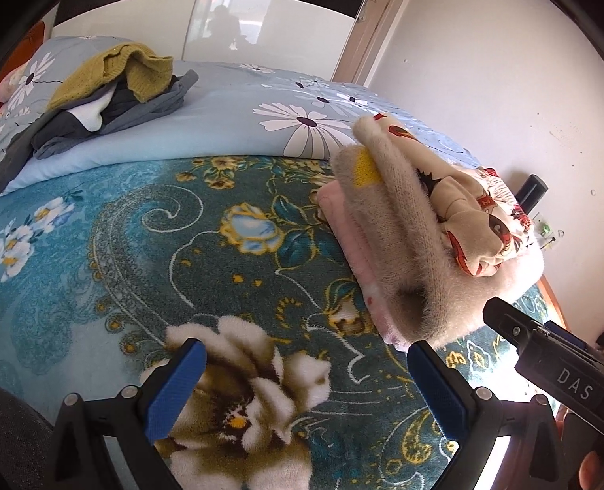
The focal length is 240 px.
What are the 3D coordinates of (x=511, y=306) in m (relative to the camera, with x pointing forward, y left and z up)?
(0.102, -0.126, -0.033)

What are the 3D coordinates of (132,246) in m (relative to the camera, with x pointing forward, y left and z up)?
(0.220, 0.185, 0.003)

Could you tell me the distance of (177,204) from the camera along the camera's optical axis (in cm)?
27.8

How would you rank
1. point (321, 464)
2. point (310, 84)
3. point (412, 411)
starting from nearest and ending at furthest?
point (321, 464)
point (412, 411)
point (310, 84)

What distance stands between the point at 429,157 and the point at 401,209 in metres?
0.06

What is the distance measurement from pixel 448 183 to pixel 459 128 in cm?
213.4

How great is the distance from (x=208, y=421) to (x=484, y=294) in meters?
0.24

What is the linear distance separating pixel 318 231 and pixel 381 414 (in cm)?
21.9

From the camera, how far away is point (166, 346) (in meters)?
0.17

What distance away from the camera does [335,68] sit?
1.43 metres

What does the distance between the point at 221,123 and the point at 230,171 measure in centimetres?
10.4

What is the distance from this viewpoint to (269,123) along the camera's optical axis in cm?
39.6

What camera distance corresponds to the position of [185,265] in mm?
224

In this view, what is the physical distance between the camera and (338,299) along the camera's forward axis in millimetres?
241

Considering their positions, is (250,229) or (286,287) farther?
(250,229)

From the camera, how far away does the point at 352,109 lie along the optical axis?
625mm

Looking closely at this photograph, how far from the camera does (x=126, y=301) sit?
0.18 meters

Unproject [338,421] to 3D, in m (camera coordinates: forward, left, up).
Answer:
(0.157, -0.030, -0.142)

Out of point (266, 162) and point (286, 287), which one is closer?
point (286, 287)

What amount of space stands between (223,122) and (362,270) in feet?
1.11

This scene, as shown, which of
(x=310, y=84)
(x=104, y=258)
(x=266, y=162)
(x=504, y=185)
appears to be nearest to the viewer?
(x=104, y=258)

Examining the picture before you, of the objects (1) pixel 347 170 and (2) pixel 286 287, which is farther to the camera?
(2) pixel 286 287

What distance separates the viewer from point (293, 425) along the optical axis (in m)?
0.15
